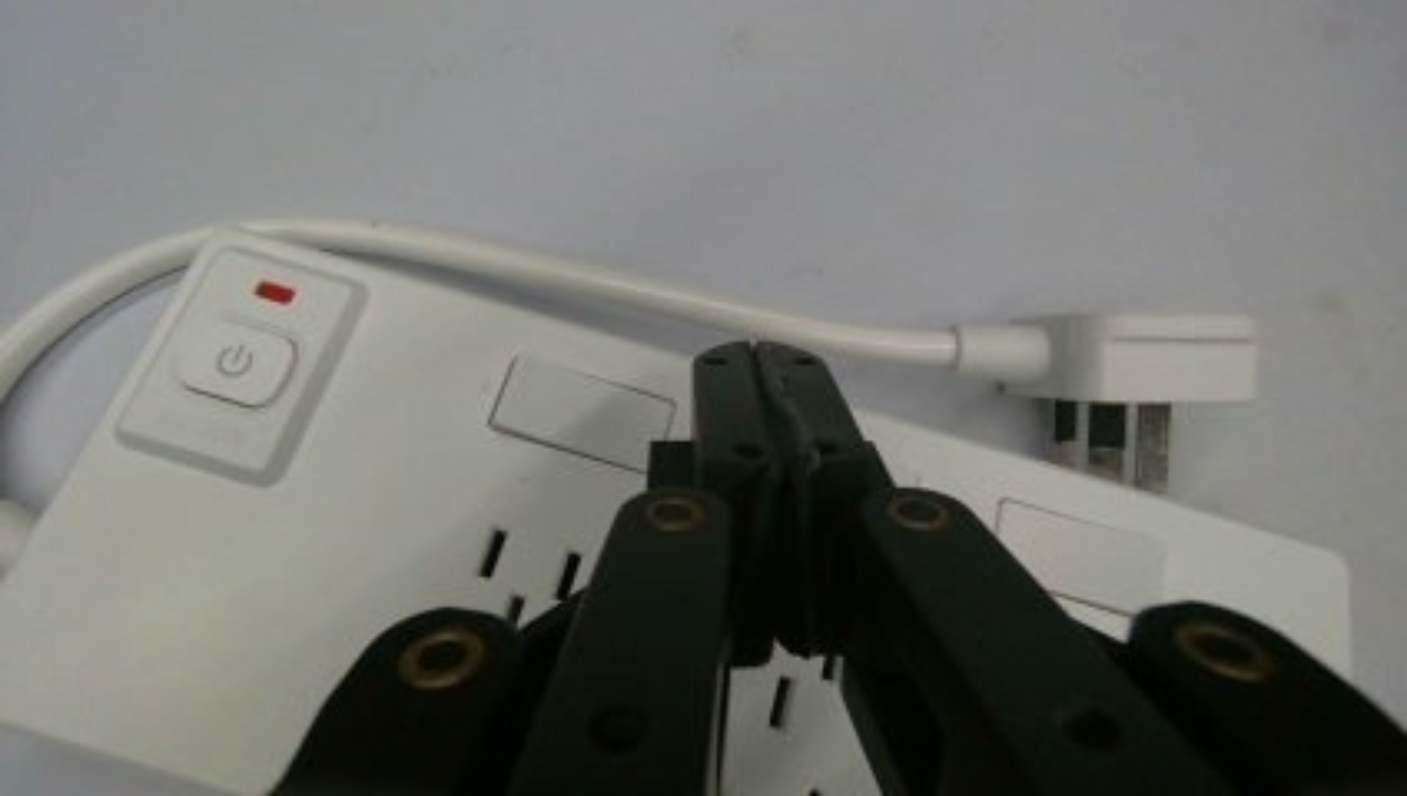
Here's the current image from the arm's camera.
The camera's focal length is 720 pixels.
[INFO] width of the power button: 1.8 cm.
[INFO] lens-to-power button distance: 12.1 cm.
